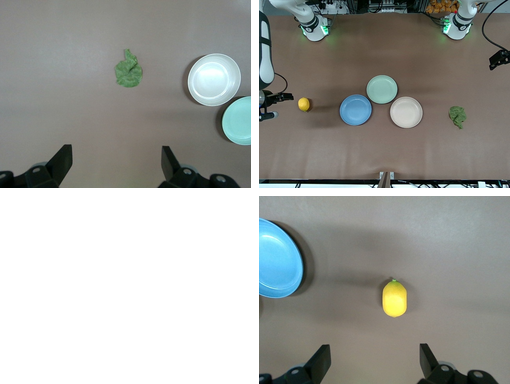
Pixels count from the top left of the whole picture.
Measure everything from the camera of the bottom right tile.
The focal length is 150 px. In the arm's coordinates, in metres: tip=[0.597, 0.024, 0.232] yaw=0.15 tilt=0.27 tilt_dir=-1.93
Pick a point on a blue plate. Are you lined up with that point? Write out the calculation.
Blue plate: at (276, 260)
Where the gripper would land: (390, 288)
Offset right in the image ≈ -0.295 m
Offset up in the image ≈ 0.054 m
Image right, in the arm's axes = (cos(yaw), sin(yaw)) = (cos(0.15), sin(0.15)) = (0.989, 0.149)
Image up, in the arm's axes = (-sin(yaw), cos(yaw)) = (-0.149, 0.989)
Move = offset right · image right + offset up · image up = -0.295 · (0.989, 0.149) + 0.054 · (-0.149, 0.989) = (-0.300, 0.009) m
Target = tip + move = (0.597, 0.024) + (-0.300, 0.009) = (0.297, 0.033) m
Distance to move = √((-0.300)² + 0.009²) = 0.300 m
Lined up (within 0.02 m)? 0.300 ≥ 0.02, so no
